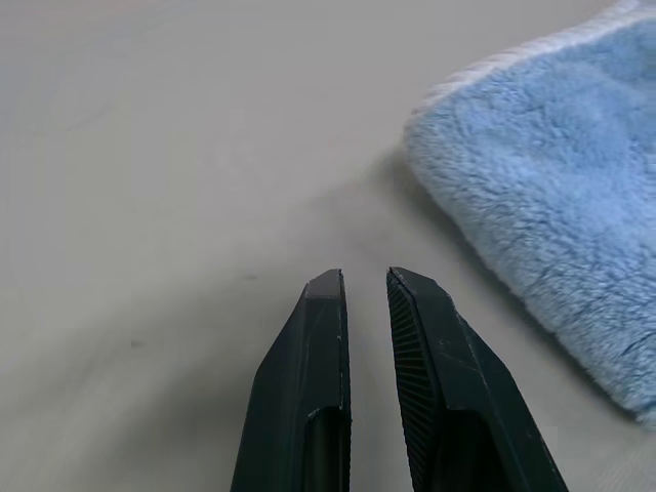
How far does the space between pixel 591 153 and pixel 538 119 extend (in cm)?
1.9

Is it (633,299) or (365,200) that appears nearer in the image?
(633,299)

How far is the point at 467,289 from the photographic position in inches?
4.79

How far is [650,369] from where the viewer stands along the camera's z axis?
0.10m

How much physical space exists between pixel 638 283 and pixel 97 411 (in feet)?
0.48

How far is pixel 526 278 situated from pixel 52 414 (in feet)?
0.45

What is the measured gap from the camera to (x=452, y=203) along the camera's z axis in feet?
0.40

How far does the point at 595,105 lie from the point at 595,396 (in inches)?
3.48

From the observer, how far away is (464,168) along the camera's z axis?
4.56 inches

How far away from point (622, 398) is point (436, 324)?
6.8 cm

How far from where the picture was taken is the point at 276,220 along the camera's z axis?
0.15 metres

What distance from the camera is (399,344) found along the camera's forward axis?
82 mm

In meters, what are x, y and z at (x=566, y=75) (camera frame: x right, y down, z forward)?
(0.077, -0.056, 0.129)

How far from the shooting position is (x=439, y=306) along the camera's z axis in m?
0.07

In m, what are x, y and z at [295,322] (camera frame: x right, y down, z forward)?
(-0.006, 0.014, 0.074)

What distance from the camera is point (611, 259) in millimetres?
103

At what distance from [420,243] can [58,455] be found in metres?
0.12

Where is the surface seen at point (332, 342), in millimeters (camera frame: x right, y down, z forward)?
(1, 16, 68)

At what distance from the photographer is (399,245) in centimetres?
13.8

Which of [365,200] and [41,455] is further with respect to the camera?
[365,200]
